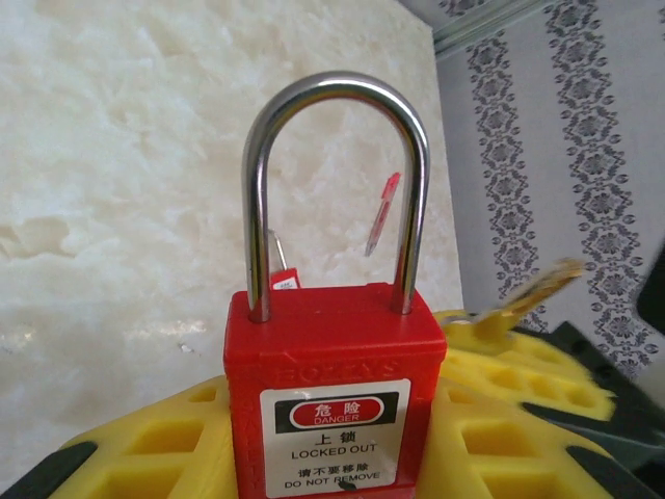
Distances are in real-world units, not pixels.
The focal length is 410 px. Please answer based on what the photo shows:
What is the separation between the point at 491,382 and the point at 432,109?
656 millimetres

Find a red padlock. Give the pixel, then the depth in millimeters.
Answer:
[333, 405], 73 millimeters

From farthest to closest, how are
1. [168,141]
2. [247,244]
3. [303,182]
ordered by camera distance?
[303,182] > [168,141] > [247,244]

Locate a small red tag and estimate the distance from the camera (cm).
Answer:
[283,279], 37.5 cm

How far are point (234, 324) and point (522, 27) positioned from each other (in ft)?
2.63

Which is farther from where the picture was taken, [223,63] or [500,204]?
[500,204]

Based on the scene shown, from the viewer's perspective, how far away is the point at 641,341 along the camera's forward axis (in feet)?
1.82

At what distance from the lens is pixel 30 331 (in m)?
0.25

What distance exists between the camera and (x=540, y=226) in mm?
651

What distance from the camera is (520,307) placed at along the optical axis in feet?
0.35

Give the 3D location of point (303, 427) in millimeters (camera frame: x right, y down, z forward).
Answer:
(-4, 32, 75)

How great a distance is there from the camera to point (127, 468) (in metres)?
0.06

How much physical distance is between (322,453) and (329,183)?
0.41 meters

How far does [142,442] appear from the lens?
0.219 feet

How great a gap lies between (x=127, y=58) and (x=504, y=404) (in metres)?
0.36

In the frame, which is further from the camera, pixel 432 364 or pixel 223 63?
pixel 223 63

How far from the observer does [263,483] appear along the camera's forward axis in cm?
8.0

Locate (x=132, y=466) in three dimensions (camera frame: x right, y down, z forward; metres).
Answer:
(-0.027, 0.030, 0.058)

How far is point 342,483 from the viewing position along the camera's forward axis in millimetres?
84
